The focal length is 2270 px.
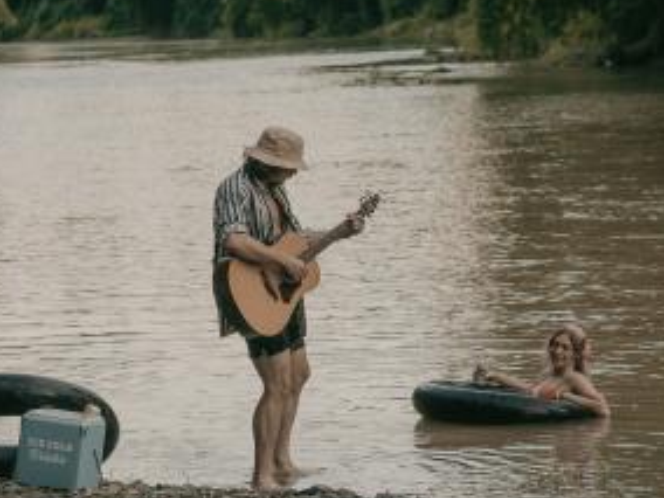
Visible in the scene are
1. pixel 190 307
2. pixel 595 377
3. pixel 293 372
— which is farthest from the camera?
pixel 190 307

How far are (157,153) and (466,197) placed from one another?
1152 cm

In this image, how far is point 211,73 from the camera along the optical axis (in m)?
78.8

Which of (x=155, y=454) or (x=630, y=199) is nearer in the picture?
(x=155, y=454)

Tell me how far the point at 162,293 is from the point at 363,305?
207cm

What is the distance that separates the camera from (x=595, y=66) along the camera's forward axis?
72770 millimetres

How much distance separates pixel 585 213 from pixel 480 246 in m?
3.23

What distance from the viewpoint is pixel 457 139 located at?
39922mm

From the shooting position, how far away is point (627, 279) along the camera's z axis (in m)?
20.4

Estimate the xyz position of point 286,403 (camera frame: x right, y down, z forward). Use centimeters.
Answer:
(-24, 82, 1211)

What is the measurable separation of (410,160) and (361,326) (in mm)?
17572

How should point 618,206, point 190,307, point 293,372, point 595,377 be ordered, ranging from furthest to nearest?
point 618,206 → point 190,307 → point 595,377 → point 293,372

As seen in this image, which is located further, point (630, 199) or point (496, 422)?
point (630, 199)

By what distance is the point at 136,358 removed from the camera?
16656 millimetres

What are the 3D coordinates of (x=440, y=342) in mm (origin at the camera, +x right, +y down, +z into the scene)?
(826, 710, 17227)

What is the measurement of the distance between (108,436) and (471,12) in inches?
2604

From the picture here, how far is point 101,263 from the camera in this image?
906 inches

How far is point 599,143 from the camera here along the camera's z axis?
37.2m

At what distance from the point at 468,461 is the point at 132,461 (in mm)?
1919

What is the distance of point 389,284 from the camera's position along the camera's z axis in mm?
20770

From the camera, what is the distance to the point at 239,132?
4449 centimetres

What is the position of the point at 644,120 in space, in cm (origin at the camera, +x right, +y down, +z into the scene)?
(592, -244, 4291)
